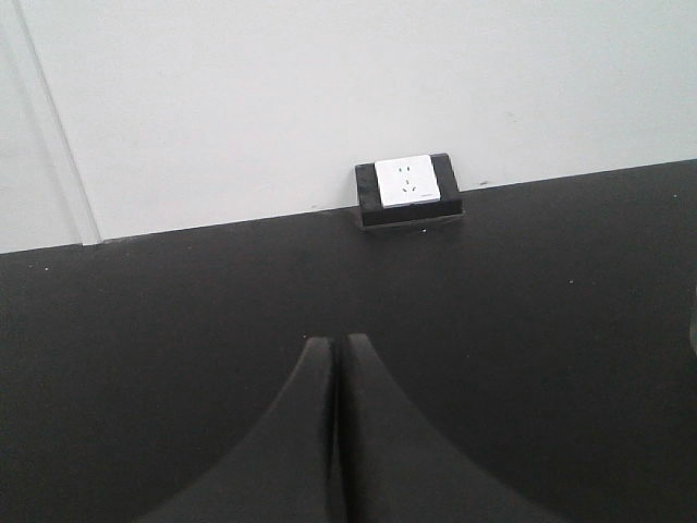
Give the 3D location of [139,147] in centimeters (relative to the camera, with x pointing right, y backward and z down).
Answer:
(-29.7, -82.1, -13.6)

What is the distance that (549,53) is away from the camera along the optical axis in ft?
2.562

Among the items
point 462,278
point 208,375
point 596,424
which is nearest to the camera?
point 596,424

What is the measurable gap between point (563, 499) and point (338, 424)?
31.3cm

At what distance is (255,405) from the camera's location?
47.1 centimetres

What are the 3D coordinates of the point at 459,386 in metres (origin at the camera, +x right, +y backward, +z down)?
(0.105, -0.459, 0.127)

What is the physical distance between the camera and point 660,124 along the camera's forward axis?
832mm

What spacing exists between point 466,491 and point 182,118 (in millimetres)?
808

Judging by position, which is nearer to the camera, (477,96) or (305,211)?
(477,96)

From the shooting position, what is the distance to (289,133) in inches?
32.29

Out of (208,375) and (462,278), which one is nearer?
(208,375)

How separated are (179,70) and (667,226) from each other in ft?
2.233

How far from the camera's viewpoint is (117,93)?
2.575ft

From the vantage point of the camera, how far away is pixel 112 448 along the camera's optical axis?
0.447 meters

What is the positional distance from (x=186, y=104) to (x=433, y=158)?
380 mm

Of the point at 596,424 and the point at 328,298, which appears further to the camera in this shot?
the point at 328,298

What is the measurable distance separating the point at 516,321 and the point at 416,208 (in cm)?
28.4

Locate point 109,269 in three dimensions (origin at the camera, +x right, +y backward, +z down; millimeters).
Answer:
(-322, -769, 47)

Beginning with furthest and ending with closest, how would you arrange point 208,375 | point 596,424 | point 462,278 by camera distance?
point 462,278 > point 208,375 > point 596,424

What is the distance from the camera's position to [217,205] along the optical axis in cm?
86.7

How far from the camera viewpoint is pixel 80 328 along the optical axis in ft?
2.070

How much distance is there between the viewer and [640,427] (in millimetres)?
394

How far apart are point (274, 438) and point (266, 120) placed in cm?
76.8
